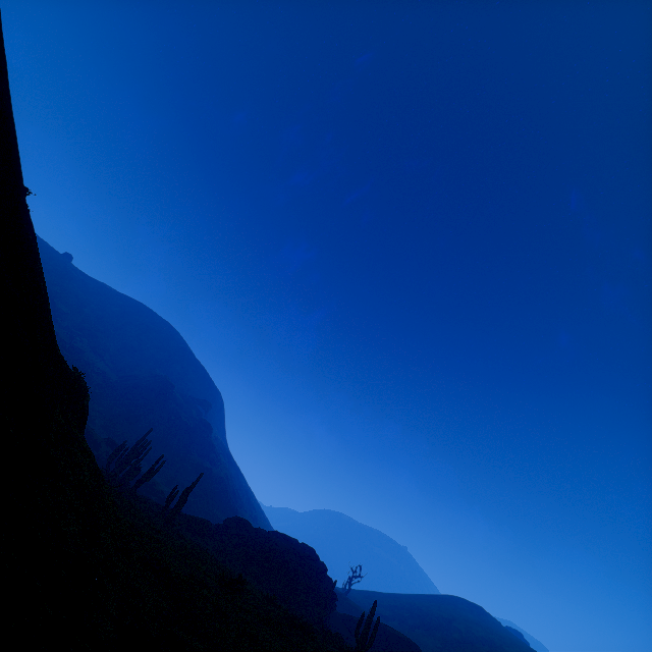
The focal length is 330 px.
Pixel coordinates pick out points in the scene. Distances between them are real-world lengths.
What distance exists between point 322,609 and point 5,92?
38.6 m

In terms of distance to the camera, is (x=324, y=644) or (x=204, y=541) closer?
(x=324, y=644)

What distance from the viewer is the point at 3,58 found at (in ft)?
17.4

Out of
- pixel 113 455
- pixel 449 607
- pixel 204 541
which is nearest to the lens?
pixel 204 541

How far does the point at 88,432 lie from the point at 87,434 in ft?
1.96

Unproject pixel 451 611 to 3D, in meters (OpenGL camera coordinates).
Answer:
(27.72, -62.95, -71.81)

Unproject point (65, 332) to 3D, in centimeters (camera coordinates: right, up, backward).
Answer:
(-5784, -147, -7244)

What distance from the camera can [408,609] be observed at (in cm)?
6994

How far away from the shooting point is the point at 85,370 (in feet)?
216

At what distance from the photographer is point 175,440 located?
225 feet

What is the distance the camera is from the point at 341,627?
3622cm

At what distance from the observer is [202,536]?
100ft

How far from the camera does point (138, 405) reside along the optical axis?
226ft

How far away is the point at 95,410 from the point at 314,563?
49.8 metres

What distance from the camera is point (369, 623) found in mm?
19844

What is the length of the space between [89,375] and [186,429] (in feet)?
74.7

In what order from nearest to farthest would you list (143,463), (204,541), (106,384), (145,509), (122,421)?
(145,509)
(204,541)
(143,463)
(122,421)
(106,384)

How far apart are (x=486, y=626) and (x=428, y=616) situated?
1555cm

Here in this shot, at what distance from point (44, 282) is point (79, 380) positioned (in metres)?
4.31

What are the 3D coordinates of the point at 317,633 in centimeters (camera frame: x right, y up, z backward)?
(-51, -1796, -1906)

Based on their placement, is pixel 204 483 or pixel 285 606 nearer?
pixel 285 606

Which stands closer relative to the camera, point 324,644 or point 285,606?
point 324,644

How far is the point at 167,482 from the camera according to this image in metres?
57.8
